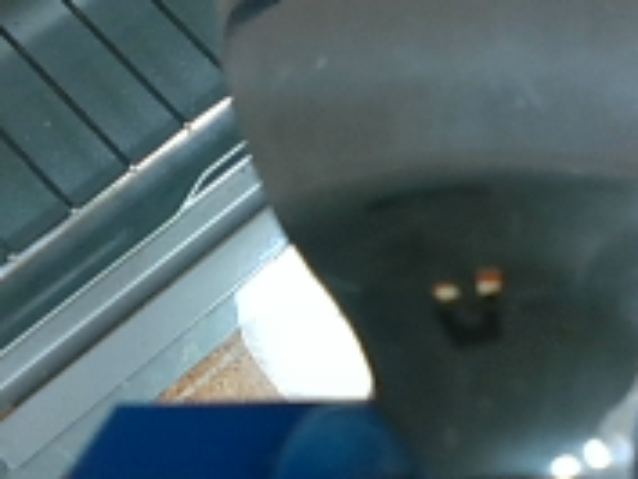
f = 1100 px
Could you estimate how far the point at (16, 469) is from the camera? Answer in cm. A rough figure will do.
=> The depth is 32 cm.
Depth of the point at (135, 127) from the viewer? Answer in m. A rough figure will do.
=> It's about 0.29 m away.
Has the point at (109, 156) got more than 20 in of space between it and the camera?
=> No.
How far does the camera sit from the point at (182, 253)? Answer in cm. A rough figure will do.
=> The point at (182, 253) sits about 33 cm away.
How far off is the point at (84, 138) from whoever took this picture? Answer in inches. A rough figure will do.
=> Depth: 11 in.
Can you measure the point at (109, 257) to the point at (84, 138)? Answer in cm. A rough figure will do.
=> 4 cm or so.
